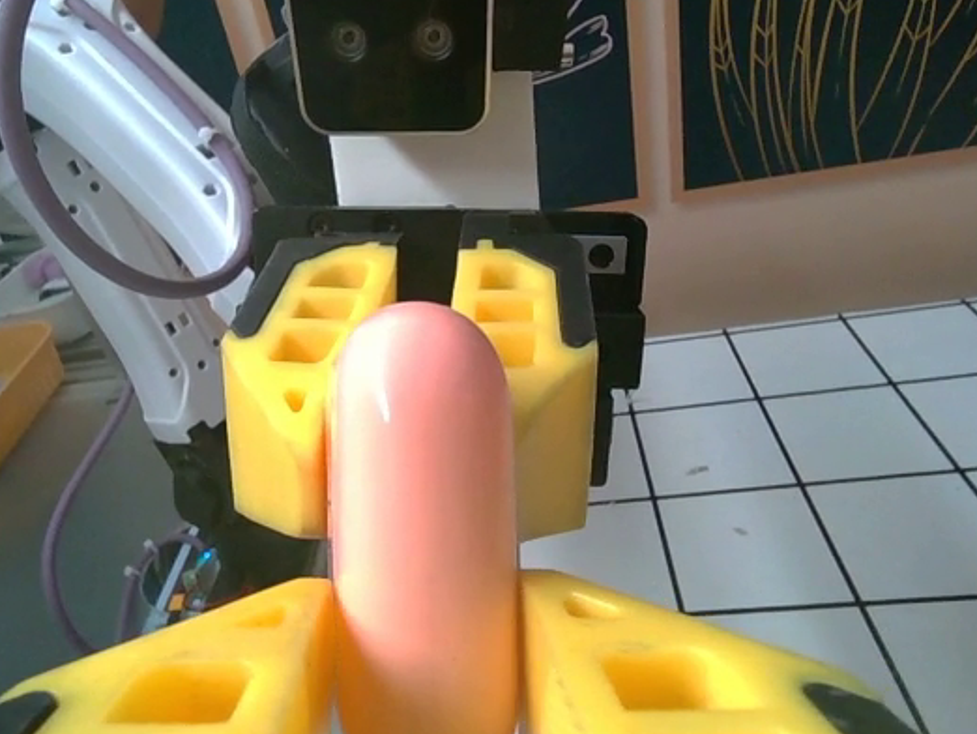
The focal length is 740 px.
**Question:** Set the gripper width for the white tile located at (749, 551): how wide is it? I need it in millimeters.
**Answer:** 93 mm.

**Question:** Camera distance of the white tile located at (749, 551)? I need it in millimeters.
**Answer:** 478 mm.

